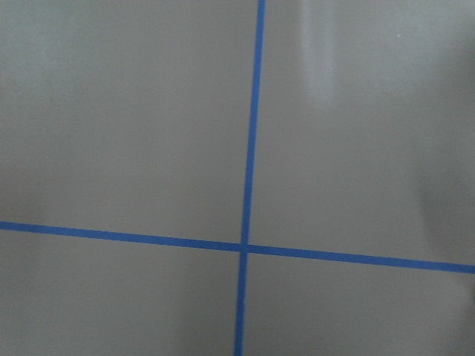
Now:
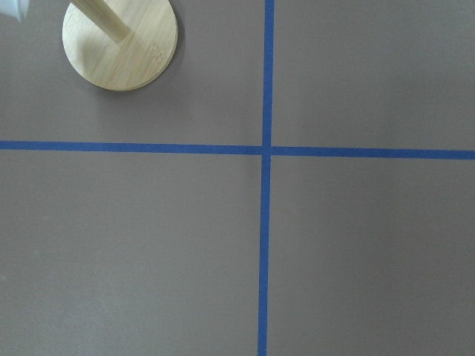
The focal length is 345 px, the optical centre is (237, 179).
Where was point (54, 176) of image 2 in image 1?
out of view
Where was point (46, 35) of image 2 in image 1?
out of view
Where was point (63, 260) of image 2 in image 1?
out of view
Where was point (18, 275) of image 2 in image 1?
out of view
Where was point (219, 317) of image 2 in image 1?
out of view
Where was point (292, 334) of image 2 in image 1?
out of view
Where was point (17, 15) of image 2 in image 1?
out of view
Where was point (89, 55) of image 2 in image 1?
out of view
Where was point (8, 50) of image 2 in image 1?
out of view
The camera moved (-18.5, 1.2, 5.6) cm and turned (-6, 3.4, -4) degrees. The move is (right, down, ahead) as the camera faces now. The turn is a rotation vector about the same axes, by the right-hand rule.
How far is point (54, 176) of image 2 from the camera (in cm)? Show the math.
Same point in image 1: out of view, so can't triangulate
Depth ≈ 39.6 cm
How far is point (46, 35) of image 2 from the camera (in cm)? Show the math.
Same point in image 1: out of view, so can't triangulate
Depth ≈ 39.1 cm
